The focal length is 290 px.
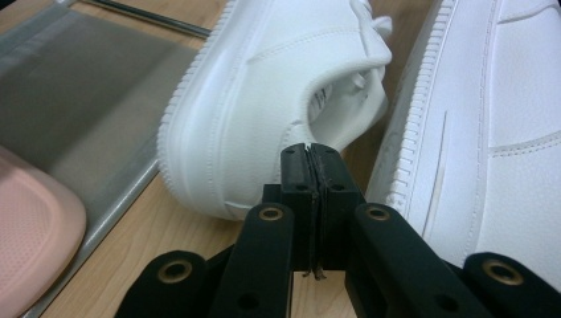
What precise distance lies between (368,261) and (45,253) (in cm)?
18.0

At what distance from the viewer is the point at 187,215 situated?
196 millimetres

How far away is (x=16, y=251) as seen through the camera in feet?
0.51

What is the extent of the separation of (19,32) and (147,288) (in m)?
0.41

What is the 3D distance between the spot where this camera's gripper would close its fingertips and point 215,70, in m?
0.07

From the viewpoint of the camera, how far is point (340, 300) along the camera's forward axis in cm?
16.3

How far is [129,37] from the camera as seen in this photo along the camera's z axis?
0.30m

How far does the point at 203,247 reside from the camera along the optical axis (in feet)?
0.61

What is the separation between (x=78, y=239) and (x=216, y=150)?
0.11 metres

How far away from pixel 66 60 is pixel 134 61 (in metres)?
0.07

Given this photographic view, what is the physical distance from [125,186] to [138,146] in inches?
1.37

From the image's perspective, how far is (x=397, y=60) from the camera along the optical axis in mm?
270

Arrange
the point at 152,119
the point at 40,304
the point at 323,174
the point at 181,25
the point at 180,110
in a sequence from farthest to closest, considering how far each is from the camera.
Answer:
the point at 181,25 > the point at 152,119 > the point at 40,304 > the point at 180,110 > the point at 323,174

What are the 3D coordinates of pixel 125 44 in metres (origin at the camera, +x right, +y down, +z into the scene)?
(-0.161, -0.119, 0.298)

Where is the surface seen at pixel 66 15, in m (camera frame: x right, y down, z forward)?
(-0.247, -0.167, 0.331)

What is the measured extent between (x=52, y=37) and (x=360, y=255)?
390mm

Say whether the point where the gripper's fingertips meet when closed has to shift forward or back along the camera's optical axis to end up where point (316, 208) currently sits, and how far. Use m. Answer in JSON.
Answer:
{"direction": "back", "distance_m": 0.030}

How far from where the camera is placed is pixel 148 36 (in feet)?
0.99

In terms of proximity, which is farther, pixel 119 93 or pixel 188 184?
pixel 119 93

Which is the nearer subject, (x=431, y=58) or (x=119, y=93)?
(x=431, y=58)

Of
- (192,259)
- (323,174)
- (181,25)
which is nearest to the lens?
(192,259)

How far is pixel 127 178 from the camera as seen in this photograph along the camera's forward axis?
0.21m

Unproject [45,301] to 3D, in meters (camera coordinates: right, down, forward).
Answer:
(-0.141, 0.086, 0.171)

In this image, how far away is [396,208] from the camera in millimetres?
114

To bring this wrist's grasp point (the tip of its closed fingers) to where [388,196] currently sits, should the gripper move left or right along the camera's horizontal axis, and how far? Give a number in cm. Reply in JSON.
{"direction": "right", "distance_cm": 3.5}

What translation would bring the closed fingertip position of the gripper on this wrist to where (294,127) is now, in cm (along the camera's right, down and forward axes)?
(-0.4, -1.9, 0.7)

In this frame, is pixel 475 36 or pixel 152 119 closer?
pixel 475 36
